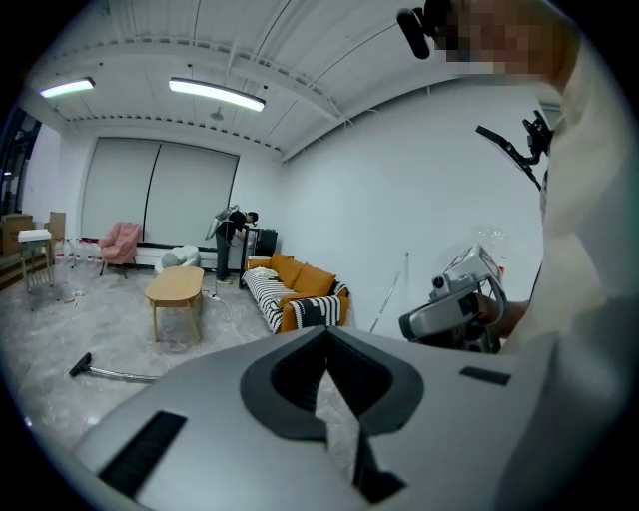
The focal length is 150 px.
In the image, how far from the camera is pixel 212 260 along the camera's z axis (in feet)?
9.07

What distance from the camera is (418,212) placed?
3.430ft

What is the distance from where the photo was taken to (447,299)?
0.405 feet

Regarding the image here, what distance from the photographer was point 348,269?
5.182 feet

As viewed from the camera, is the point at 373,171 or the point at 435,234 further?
the point at 373,171

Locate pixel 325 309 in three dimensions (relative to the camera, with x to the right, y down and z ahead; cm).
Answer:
(3.2, 46.5, 123.8)

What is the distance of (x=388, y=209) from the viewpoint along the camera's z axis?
4.128ft

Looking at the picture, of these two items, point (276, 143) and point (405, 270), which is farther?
point (276, 143)

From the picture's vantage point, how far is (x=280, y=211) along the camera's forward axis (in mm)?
3236

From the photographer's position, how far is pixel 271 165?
10.116 ft

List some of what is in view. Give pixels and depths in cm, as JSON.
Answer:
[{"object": "sofa", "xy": [300, 288], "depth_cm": 167.1}]

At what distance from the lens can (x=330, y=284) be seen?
1.50 meters

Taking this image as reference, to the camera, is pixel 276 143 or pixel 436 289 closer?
pixel 436 289

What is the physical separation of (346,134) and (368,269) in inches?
71.61

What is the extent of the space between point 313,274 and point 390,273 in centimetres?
80.7

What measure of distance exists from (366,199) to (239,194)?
271.3 cm

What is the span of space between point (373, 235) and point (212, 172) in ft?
11.11

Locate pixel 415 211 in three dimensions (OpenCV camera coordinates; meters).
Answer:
(0.740, -0.349, 1.064)
